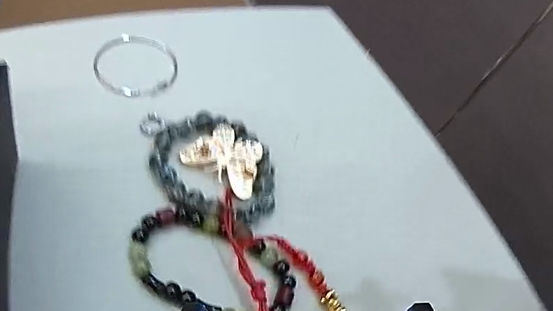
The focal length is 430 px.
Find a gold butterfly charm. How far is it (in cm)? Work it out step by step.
Position in the image: (217, 152)
Edge pixels: (197, 138), (256, 174)
Apparent span = √((256 - 197)² + (174 - 138)²) = 69 px
True span ≈ 3.6 cm
Distance from the camera = focal length × true span / apparent span = 430 × 3.6 / 69 = 22.4 cm
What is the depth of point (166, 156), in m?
0.203
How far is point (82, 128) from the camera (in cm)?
19.2
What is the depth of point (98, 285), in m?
0.157
